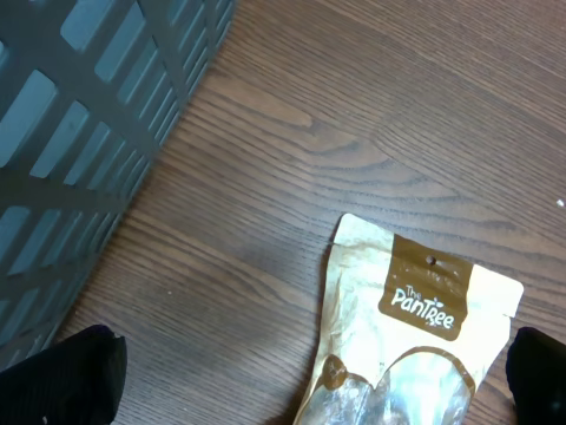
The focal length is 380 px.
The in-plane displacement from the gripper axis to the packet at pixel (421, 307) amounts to 8.6 cm to the right and 11.1 cm down.
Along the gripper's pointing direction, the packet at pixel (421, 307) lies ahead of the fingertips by 14.8 cm.
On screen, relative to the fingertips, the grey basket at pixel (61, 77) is higher.
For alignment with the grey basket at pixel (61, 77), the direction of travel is left.
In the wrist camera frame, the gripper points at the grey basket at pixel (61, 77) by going up.
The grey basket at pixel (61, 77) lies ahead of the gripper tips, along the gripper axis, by 4.8 cm.
